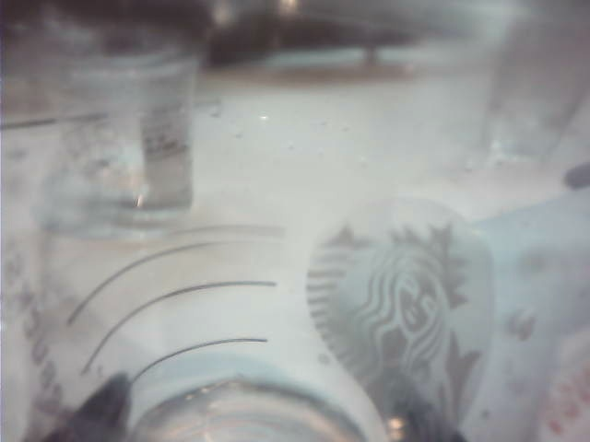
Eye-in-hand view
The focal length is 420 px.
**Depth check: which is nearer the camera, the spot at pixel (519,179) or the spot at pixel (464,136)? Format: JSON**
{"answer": "spot at pixel (519,179)"}

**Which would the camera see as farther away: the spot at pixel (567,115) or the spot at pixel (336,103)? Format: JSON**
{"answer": "spot at pixel (336,103)"}

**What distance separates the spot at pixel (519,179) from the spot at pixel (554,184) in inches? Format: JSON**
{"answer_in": 1.1}

